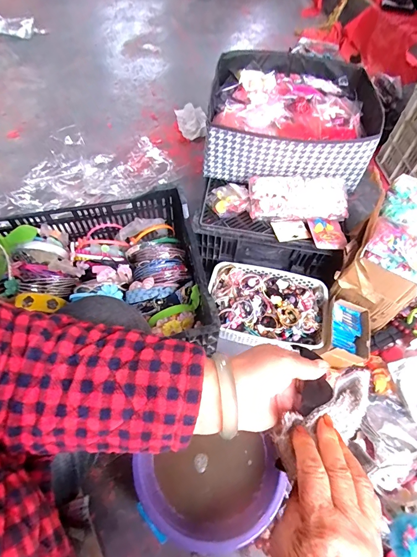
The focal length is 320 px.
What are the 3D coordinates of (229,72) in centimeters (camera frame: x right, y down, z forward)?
(5.8, -56.3, 88.5)

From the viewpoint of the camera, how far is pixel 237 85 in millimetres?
822

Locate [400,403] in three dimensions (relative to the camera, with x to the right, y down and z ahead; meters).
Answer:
(0.446, 0.290, 0.753)

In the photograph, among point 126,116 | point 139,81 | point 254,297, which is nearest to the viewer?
point 254,297

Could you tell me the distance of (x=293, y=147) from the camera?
0.724 m

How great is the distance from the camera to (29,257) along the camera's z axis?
81.6 centimetres

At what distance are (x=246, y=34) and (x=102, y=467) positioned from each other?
2.064 metres

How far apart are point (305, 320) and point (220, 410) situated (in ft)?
1.817

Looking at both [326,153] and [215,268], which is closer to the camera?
[326,153]

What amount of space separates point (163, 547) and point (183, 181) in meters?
0.999

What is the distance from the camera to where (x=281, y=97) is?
0.817m

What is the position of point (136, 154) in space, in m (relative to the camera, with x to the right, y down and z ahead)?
(-0.243, -0.418, 1.090)

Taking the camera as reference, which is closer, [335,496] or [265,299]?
[335,496]

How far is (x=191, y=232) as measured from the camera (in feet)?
2.524

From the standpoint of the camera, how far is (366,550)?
0.218m

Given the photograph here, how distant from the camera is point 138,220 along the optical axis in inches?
32.52

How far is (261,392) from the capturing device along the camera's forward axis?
11.45 inches

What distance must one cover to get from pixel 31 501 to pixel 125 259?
64.2cm

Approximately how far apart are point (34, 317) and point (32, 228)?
598mm

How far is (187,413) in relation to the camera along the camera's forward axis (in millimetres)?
263

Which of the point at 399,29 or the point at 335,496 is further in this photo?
the point at 399,29

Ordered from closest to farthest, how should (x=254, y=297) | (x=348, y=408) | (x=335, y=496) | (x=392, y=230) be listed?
(x=335, y=496)
(x=348, y=408)
(x=392, y=230)
(x=254, y=297)

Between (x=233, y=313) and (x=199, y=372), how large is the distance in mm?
514
